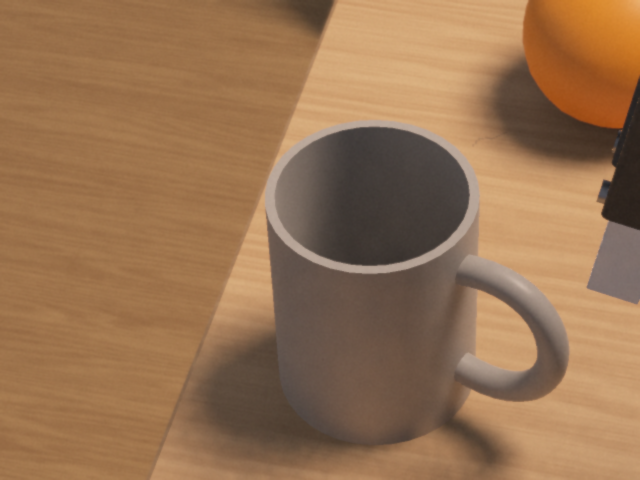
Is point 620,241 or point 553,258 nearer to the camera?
point 620,241

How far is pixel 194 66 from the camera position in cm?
217.0

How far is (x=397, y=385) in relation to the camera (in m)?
0.64

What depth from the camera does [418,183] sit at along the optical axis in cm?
66.0

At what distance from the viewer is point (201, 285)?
195.5 centimetres

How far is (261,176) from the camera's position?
205.3 centimetres

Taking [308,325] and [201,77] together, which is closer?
[308,325]

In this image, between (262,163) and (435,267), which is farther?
(262,163)

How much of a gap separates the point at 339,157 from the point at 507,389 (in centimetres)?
9.1

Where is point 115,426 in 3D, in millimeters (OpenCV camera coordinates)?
(-184, 168, 1842)

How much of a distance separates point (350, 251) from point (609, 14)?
0.13 meters

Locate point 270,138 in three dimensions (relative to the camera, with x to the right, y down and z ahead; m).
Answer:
(-0.051, -0.104, 2.090)

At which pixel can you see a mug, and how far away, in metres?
[397,318], 0.620 metres

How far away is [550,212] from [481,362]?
0.10m

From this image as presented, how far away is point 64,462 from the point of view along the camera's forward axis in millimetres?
1817

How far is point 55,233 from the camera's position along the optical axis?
201.0cm

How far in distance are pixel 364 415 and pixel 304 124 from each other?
0.15 meters

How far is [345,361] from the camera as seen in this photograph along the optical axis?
0.64 m
